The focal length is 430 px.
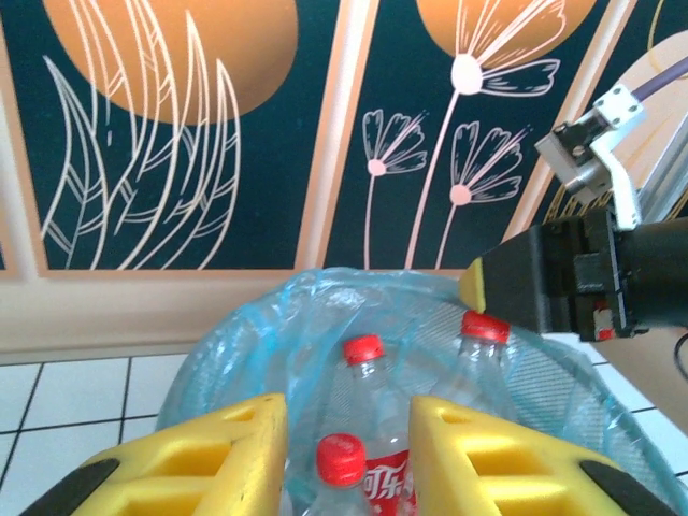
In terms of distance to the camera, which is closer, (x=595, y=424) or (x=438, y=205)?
(x=595, y=424)

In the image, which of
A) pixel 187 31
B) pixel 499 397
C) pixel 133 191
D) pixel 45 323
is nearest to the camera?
pixel 499 397

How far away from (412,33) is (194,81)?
25.1cm

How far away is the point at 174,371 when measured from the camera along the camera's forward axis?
562 millimetres

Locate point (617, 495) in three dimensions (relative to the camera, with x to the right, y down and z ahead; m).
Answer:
(0.036, 0.031, 0.055)

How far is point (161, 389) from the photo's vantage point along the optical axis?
53.4 cm

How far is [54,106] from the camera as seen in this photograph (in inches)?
16.63

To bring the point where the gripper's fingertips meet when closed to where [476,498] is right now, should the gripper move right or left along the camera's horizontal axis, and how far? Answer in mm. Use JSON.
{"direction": "right", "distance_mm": 16}

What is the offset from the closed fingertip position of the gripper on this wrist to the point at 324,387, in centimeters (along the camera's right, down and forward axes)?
(-1.4, 5.7, 21.2)

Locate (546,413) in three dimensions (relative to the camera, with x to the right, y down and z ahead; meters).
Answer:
(0.140, 0.105, 0.289)

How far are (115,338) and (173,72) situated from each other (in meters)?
0.364

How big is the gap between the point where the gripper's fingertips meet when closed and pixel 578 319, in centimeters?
17.7

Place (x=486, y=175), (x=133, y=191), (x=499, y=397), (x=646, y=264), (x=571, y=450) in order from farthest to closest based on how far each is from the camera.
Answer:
(x=486, y=175)
(x=133, y=191)
(x=499, y=397)
(x=646, y=264)
(x=571, y=450)

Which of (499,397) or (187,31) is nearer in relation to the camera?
(499,397)

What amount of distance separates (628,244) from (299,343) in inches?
7.96

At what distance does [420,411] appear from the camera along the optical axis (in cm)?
8.2

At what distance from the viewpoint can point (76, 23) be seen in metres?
0.392

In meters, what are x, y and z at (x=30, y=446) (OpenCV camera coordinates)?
(-0.327, 0.196, 0.443)

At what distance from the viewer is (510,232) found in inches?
28.00

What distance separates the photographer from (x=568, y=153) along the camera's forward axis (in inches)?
9.54

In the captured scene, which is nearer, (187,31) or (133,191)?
(187,31)

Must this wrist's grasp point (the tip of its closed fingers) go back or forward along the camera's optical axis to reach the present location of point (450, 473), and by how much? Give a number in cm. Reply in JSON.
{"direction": "back", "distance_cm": 3.3}

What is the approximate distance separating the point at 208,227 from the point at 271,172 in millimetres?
108

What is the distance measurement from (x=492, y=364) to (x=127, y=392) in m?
0.439

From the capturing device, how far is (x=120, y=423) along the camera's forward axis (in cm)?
48.5

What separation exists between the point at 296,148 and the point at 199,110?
119mm

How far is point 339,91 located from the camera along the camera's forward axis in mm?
498
